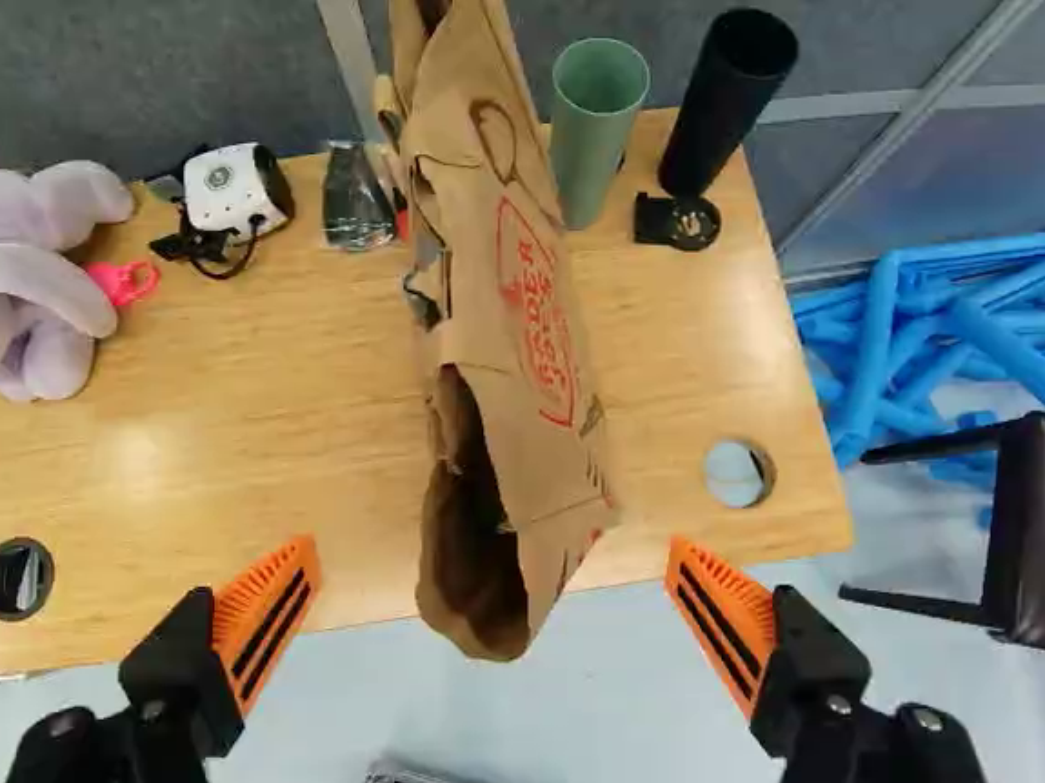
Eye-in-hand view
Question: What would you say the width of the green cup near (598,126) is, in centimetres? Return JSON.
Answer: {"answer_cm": 7.5}

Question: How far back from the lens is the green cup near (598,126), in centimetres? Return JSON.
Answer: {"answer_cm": 39.6}

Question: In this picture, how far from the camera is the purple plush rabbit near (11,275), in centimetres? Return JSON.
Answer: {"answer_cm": 39.6}

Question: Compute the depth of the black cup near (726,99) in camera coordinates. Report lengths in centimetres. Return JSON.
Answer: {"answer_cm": 41.8}

